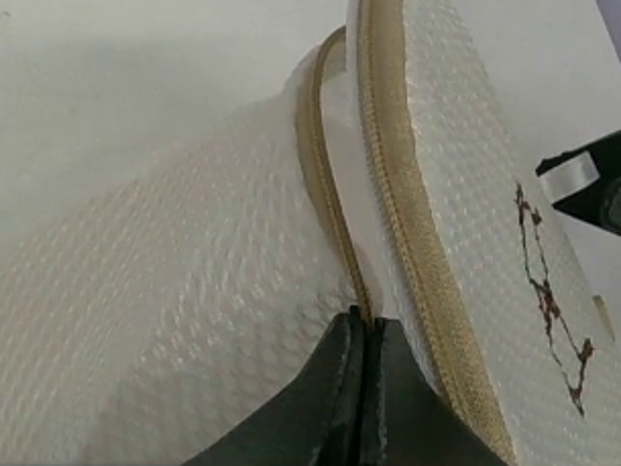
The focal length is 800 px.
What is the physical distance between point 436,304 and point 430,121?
0.126 feet

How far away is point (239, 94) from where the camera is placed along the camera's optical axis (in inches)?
14.93

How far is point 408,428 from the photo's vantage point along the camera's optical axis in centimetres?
9.1

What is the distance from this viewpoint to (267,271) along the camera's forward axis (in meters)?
0.166

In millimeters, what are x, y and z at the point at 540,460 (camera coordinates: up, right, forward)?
(-45, 45, 152)

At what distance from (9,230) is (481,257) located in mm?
193

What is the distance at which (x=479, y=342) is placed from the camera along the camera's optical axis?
144mm

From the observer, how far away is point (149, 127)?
34.1cm

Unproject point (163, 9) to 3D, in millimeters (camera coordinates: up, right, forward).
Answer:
(99, -64, 363)

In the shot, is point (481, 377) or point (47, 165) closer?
point (481, 377)

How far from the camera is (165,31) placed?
361 mm

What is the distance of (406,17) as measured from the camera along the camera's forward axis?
15.8 centimetres

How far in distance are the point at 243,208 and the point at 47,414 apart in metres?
0.072

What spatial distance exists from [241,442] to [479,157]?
0.097 metres

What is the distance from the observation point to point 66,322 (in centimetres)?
20.6

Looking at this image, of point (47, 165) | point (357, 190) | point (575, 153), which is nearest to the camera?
point (357, 190)

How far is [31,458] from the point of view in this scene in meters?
0.199

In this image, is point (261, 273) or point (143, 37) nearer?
point (261, 273)

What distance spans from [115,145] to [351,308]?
20.0cm

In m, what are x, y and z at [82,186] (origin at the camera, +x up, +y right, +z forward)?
(0.018, -0.085, 0.313)

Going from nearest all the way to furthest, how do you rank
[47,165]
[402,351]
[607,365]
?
[402,351]
[607,365]
[47,165]

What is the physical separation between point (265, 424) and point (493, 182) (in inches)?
3.68
